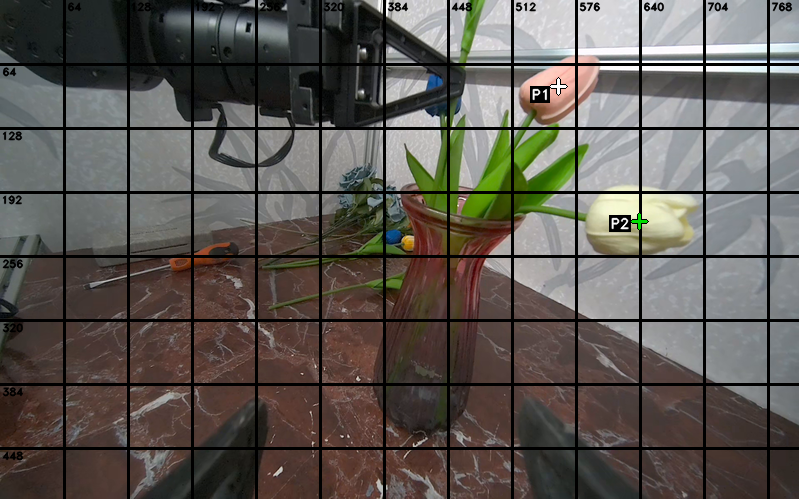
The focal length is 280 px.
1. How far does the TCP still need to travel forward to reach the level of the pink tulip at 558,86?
Roughly 143 mm.
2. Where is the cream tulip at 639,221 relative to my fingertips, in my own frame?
The fingertips need to go 125 mm to the right, 38 mm up and 66 mm forward.
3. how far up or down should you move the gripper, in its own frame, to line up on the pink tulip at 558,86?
Shift 95 mm up to line up.
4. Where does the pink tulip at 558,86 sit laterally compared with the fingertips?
Looks like 111 mm to the right.
